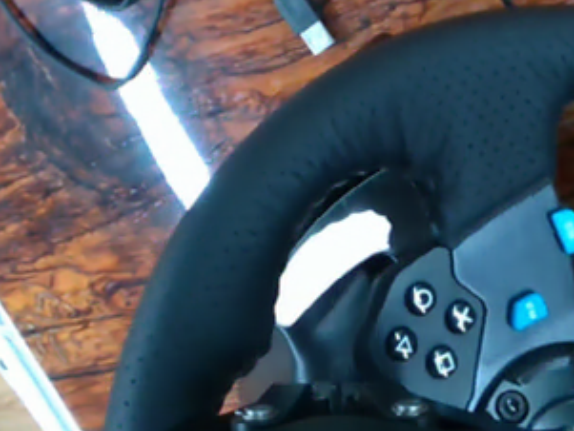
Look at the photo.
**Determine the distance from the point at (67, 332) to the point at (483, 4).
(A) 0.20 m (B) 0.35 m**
(B) 0.35 m

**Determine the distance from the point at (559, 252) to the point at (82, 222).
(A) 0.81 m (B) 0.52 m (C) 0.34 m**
(C) 0.34 m

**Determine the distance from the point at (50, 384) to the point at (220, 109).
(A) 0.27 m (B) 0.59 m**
(A) 0.27 m

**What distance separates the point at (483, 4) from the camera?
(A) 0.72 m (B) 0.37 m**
(B) 0.37 m

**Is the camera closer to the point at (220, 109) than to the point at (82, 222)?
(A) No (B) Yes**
(B) Yes

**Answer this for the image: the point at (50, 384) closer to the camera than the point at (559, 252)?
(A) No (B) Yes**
(A) No

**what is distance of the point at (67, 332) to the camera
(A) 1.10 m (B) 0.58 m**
(B) 0.58 m

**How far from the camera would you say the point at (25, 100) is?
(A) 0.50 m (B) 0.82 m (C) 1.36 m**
(A) 0.50 m

